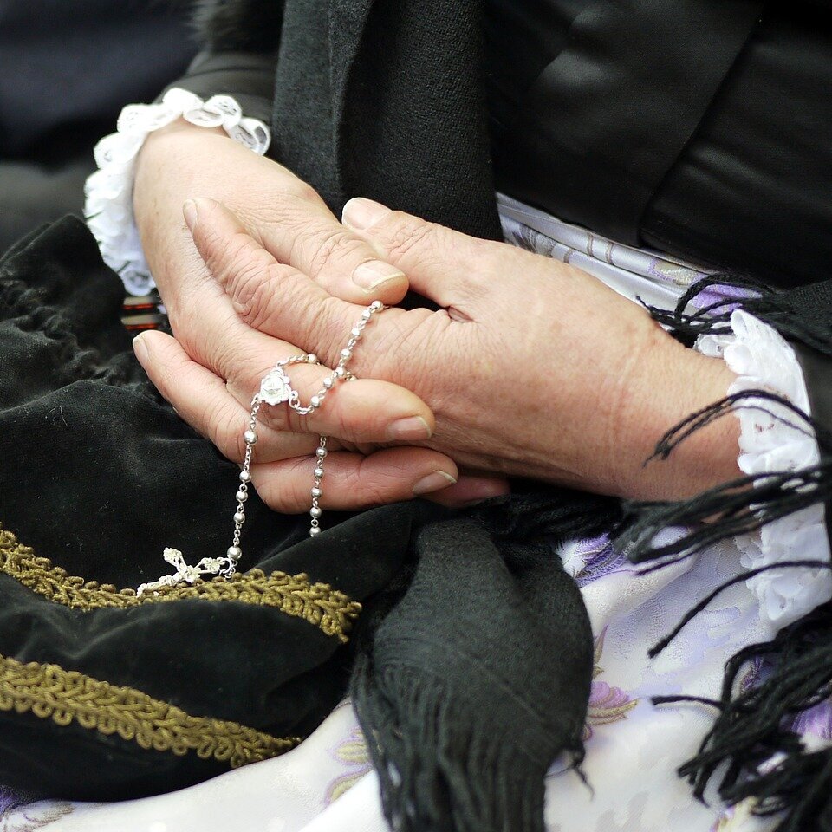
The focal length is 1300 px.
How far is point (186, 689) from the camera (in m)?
0.307
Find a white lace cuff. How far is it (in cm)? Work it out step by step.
Location: (122, 172)
Opposite edges: (98, 243), (212, 96)
Size in pixels = √((212 - 98)² + (243 - 96)²) = 186 px
Real size ≈ 6.3 cm
Depth = focal length × real size / size in pixels = 1300 × 6.3 / 186 = 44.0 cm
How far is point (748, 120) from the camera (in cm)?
34.6
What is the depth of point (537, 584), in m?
0.330
